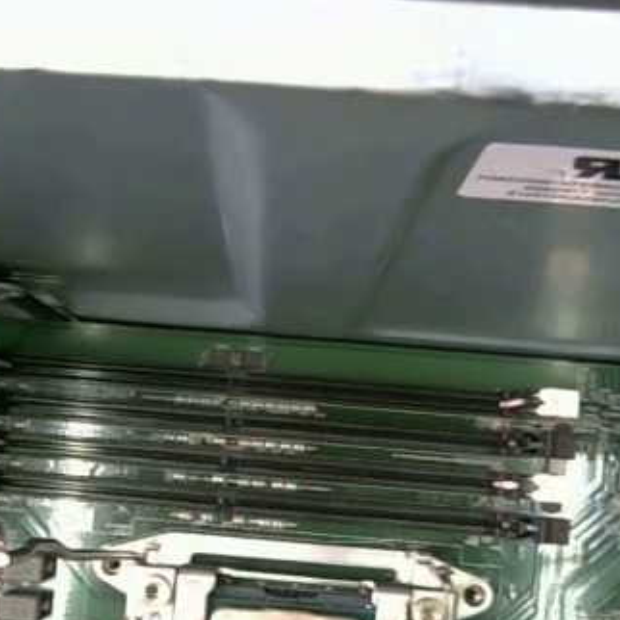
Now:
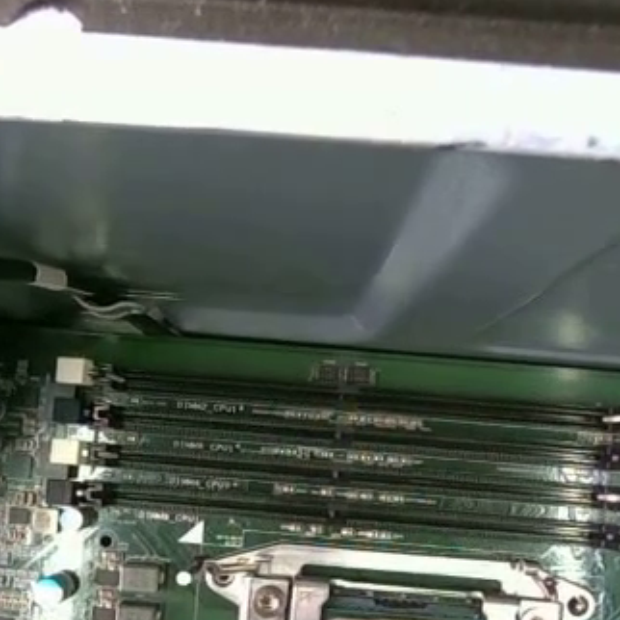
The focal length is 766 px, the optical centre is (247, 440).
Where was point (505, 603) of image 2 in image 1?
[397, 593]
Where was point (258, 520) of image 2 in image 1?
[149, 508]
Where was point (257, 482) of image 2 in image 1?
[147, 469]
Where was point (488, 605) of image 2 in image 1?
[378, 595]
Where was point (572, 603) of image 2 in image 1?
[469, 593]
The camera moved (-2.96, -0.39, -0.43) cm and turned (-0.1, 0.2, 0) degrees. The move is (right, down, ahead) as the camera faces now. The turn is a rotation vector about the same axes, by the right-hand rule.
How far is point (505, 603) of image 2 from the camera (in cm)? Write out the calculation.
Same point in image 1: (397, 593)
Lens distortion: small
With the camera's turn undone = (397, 593) rotated by (0.1, -0.2, 0) degrees = (394, 592)
Shift in x = 394 - 505 = -111 px
Pixels from centre = 394 - 247 = 147 px
Depth = (focal length * move right - pixels from centre * move ahead) / shift = (766 * (-2.96) - 147 * (-0.43)) / (-111) = (-2267.36 - (-63.21)) / (-111) = -2204.15 / (-111) = 19.9 cm
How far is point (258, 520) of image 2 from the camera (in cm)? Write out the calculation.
Same point in image 1: (149, 508)
Lens distortion: small
With the camera's turn undone = (149, 508) rotated by (0.1, -0.2, 0) degrees = (146, 507)
Shift in x = 146 - 258 = -112 px
Pixels from centre = 146 - 247 = -101 px
Depth = (focal length * move right - pixels from centre * move ahead) / shift = (766 * (-2.96) - (-101) * (-0.43)) / (-112) = (-2267.36 - 43.43) / (-112) = -2310.79 / (-112) = 20.6 cm
